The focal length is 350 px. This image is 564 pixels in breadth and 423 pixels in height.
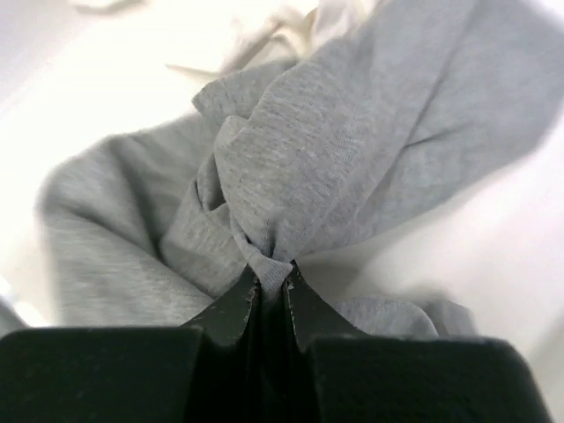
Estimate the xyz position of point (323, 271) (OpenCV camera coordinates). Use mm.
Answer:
(23, 32, 194)

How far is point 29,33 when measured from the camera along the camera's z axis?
0.21 meters

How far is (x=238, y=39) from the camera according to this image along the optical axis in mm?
197

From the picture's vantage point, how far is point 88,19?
20.8 centimetres

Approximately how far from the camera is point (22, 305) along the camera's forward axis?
19.1 cm

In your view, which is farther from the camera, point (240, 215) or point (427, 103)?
point (427, 103)

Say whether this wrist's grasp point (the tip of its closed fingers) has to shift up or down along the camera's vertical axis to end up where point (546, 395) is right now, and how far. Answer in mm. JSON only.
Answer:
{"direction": "down", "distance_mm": 79}

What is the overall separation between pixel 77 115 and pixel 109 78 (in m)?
0.03

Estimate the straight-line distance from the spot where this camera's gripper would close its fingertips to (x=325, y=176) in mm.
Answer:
42

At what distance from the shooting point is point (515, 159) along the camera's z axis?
19.3cm

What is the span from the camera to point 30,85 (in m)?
0.20

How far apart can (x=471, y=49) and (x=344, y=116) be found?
0.10 meters

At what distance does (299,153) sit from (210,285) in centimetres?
7.1

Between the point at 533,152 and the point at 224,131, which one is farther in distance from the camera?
the point at 533,152

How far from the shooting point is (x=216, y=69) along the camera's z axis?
0.666ft

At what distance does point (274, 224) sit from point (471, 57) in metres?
0.14

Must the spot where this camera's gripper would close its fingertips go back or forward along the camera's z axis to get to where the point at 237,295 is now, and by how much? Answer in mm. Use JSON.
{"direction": "back", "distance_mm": 50}

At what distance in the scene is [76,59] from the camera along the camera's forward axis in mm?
206

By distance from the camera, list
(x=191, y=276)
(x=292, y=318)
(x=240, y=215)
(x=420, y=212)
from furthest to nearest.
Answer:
(x=420, y=212) → (x=191, y=276) → (x=240, y=215) → (x=292, y=318)

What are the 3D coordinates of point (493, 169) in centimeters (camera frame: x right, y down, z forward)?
(11.7, -2.5, 18.9)

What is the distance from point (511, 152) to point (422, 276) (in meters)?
0.08

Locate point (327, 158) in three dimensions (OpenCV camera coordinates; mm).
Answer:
(18, -23, 139)

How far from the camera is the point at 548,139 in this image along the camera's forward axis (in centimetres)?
20.3

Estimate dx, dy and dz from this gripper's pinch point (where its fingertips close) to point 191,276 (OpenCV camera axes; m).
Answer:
(-0.039, 0.009, 0.012)

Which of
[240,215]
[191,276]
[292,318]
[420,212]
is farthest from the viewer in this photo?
[420,212]

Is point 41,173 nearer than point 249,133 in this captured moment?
No

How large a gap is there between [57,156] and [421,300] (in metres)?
0.23
